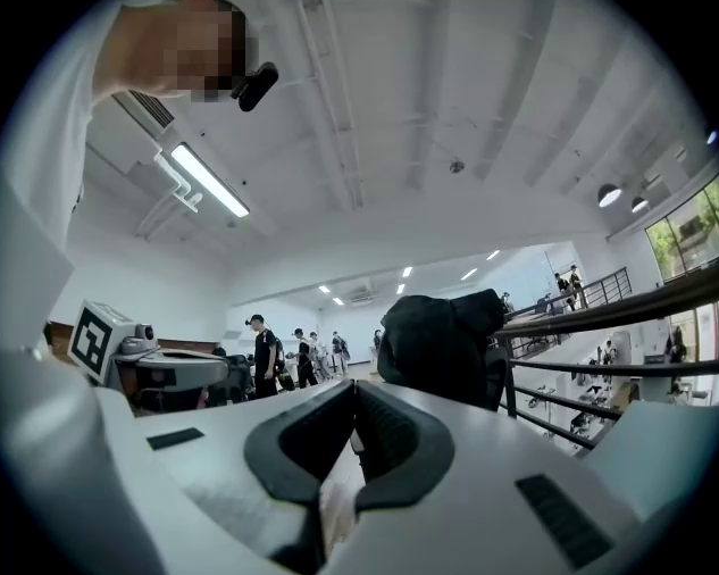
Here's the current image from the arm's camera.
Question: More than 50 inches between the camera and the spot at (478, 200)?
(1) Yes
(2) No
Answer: 1

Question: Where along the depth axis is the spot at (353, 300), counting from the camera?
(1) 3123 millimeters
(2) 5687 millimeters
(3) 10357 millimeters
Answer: 2

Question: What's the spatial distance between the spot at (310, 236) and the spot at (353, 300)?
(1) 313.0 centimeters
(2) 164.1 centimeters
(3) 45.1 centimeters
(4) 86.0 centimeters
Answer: 1

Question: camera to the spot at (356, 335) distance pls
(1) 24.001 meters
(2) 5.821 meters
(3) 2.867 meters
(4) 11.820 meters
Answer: 2

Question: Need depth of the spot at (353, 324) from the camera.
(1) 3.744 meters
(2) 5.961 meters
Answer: 2

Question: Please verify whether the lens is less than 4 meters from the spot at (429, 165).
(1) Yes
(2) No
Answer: 1

